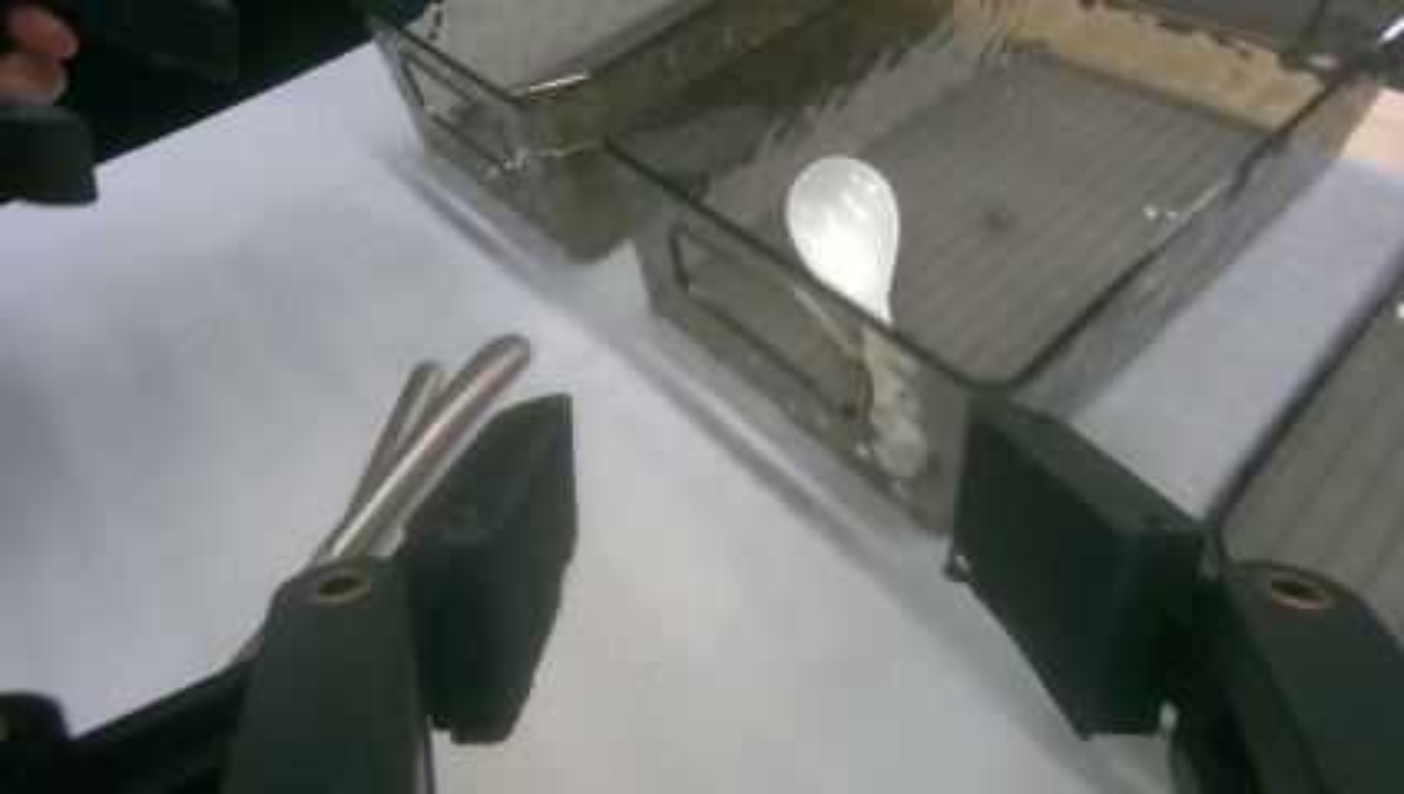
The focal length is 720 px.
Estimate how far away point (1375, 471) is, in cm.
21.6
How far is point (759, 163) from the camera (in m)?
0.291
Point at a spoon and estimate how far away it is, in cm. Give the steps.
Position in the image: (839, 210)
Endpoints: (793, 241), (895, 241)
Size in the image = 895 - 793 = 102 px
Real size ≈ 3.9 cm
Depth = focal length × real size / size in the image = 720 × 3.9 / 102 = 27.5 cm
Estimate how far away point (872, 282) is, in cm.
26.6
